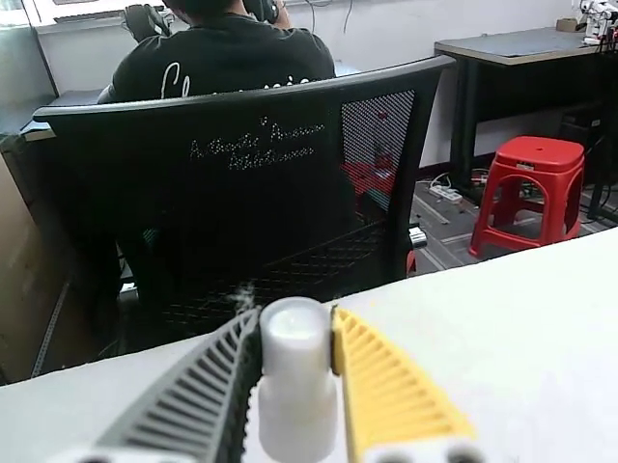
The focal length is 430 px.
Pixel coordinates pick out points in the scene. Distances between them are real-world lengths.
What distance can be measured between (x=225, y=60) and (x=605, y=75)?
1970mm

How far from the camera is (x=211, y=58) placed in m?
0.717

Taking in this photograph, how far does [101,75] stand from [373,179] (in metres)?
1.657

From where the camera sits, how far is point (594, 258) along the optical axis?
1.603ft

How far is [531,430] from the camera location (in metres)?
0.329

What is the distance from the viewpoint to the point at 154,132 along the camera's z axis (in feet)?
1.768

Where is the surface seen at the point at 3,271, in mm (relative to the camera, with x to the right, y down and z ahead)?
(-748, 93, 1070)

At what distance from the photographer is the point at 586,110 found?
2.131 m

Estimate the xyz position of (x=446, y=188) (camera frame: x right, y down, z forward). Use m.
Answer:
(0.729, -0.239, 2.313)

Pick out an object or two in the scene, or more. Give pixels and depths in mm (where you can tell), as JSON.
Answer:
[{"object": "black mesh chair", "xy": [271, 183]}, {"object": "red stool", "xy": [527, 194], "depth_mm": 1836}]

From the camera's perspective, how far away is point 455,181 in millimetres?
2378

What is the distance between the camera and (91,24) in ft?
5.879

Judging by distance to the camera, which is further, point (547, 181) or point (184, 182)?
point (547, 181)

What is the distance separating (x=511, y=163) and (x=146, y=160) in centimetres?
144.9

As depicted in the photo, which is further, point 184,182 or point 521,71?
point 521,71

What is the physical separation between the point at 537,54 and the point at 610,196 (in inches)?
33.67

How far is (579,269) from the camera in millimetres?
476

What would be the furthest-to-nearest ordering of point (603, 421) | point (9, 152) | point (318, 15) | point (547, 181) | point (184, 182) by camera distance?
point (318, 15) > point (547, 181) > point (9, 152) > point (184, 182) > point (603, 421)
